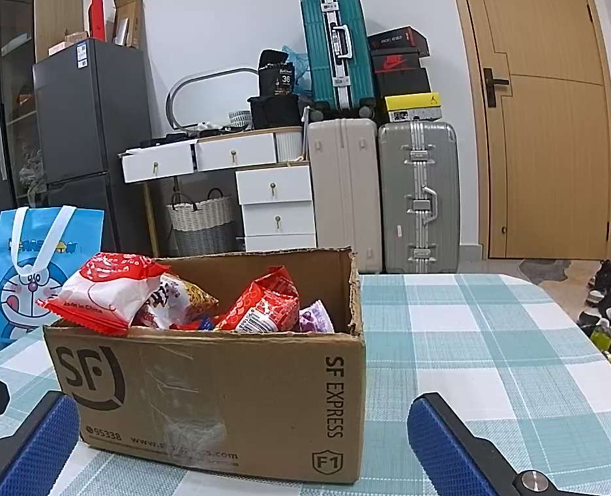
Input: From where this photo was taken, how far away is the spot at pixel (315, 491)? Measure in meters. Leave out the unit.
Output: 0.23
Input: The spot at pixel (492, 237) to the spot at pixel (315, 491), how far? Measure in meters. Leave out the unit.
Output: 2.40
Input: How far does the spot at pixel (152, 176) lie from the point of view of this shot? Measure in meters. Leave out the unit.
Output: 2.08
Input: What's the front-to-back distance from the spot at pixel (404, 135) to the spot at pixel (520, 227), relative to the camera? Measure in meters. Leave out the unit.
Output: 0.46
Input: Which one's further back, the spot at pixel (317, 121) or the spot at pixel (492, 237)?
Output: spot at pixel (492, 237)
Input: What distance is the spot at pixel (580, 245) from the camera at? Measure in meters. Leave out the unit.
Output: 2.18
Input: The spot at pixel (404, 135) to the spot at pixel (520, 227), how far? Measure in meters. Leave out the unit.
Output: 1.06
